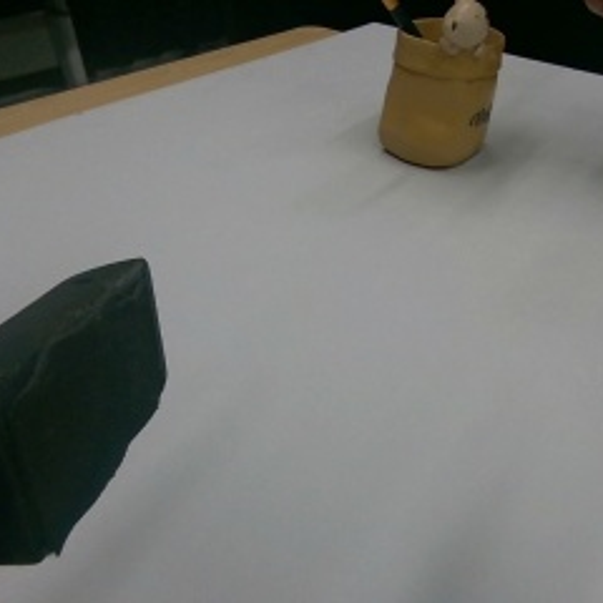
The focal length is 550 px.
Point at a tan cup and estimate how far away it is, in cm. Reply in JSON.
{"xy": [443, 84], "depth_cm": 33.3}
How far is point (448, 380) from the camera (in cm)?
22.3
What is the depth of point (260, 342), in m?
0.231
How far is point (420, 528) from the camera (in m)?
0.172
